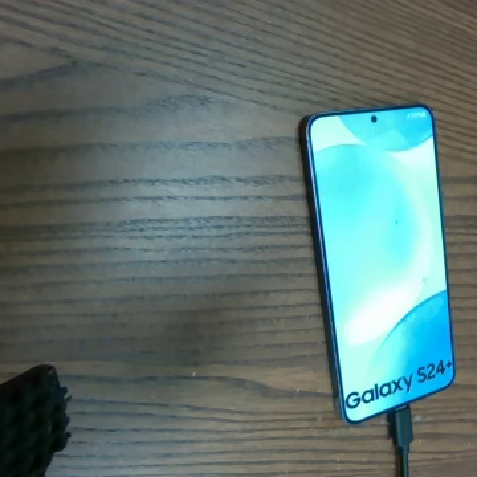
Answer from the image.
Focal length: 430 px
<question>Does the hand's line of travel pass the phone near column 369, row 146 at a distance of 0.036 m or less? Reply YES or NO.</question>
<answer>NO.</answer>
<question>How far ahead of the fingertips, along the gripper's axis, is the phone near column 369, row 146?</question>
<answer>14.1 cm.</answer>
